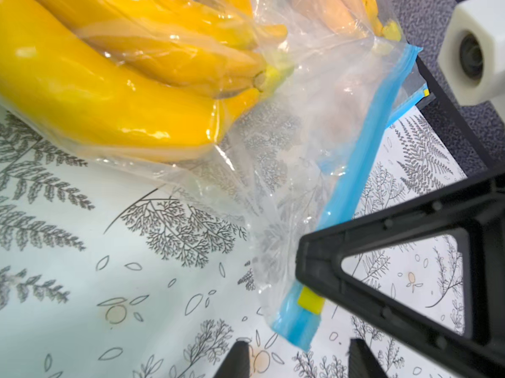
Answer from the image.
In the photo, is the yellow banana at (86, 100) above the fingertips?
Yes.
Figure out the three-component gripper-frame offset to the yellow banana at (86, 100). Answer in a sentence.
To bring the fingertips to the yellow banana at (86, 100), the gripper must move 7.5 cm left, 6.9 cm up and 4.2 cm forward.
